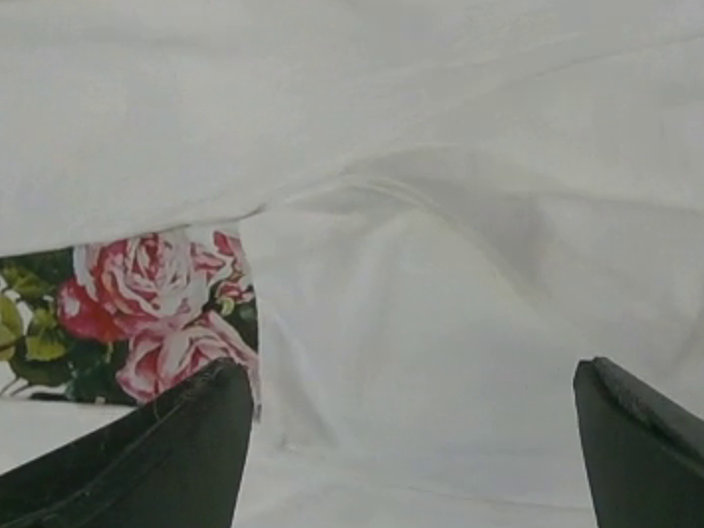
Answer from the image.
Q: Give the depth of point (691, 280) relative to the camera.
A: roughly 272 millimetres
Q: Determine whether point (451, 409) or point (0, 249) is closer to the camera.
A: point (451, 409)
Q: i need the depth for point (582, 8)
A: roughly 282 millimetres
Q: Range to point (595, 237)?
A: roughly 284 millimetres
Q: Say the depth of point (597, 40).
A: roughly 280 millimetres
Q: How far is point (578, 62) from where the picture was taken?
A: roughly 284 millimetres
